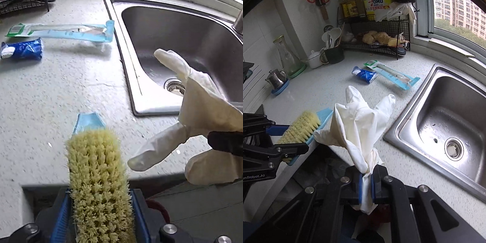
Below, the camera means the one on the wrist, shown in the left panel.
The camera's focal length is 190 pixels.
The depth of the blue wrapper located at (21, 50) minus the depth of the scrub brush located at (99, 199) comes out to 181 mm.
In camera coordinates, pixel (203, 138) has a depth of 253 mm.
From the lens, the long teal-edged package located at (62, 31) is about 307 mm away.
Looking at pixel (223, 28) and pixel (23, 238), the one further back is pixel (223, 28).
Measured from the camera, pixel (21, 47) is 280 mm away.
